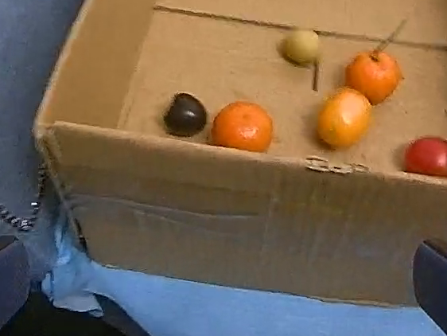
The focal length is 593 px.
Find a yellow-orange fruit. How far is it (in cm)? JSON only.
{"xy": [344, 118], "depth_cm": 37.7}
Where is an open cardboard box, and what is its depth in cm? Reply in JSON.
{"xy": [290, 229], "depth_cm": 29.8}
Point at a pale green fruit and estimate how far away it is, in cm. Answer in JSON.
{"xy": [300, 46], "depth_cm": 43.6}
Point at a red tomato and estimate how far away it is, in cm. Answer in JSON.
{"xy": [431, 155], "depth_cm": 35.7}
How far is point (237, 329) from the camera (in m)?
0.339
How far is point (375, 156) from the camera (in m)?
0.389
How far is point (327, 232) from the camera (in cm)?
29.6
